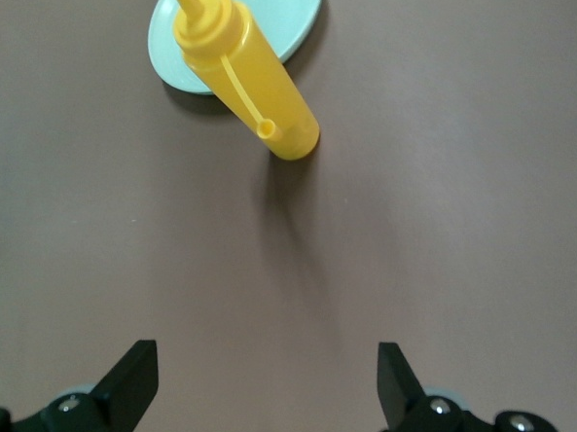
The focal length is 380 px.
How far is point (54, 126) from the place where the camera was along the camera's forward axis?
1.533ft

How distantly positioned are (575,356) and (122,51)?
0.529 metres

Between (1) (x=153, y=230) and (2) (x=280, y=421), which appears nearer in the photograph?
(2) (x=280, y=421)

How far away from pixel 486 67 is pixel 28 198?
49.7cm

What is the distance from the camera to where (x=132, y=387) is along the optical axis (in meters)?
0.129

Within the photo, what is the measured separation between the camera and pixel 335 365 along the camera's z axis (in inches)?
10.45

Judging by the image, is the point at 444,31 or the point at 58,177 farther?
the point at 58,177

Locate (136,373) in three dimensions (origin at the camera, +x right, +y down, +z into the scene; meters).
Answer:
(-0.053, 0.055, 0.131)

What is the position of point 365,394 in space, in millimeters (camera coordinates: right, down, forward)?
(52, 121, 253)

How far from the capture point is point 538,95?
265 millimetres

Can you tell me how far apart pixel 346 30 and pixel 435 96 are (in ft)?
0.362

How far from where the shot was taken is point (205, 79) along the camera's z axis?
212 mm

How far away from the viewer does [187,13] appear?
0.636 ft

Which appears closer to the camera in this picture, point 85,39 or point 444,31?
point 444,31

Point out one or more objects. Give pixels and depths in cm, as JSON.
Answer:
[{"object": "yellow bottle", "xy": [244, 70], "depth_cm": 22.1}]

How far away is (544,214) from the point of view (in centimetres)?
24.3

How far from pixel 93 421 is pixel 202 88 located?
1.044 ft

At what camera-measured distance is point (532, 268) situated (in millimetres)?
237
